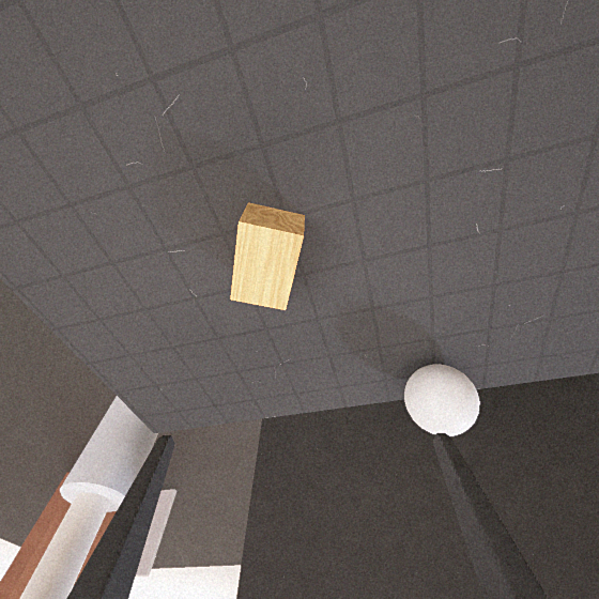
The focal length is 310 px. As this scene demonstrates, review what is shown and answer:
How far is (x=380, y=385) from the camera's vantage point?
293 millimetres

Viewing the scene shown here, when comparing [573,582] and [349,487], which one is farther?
[349,487]

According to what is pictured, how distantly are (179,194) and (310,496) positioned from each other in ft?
1.850

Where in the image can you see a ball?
(442,399)

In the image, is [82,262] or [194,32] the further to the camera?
[82,262]

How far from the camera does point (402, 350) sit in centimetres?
26.5

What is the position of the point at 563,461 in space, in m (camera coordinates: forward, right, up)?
(0.493, 0.423, -0.260)

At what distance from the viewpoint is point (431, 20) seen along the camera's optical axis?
0.141 meters

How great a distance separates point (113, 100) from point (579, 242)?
11.52 inches

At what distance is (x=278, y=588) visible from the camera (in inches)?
18.31

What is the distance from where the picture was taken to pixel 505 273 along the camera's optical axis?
0.712ft

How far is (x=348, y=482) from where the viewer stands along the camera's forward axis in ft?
1.823

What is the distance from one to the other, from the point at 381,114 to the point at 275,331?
168mm

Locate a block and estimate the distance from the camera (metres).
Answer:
(266,256), 0.180 metres

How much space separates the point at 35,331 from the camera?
1.570 metres

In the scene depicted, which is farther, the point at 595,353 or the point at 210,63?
the point at 595,353

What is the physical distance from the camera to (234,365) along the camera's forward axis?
283 mm

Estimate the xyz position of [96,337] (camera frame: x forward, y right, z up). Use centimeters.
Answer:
(26.8, -17.7, -3.3)
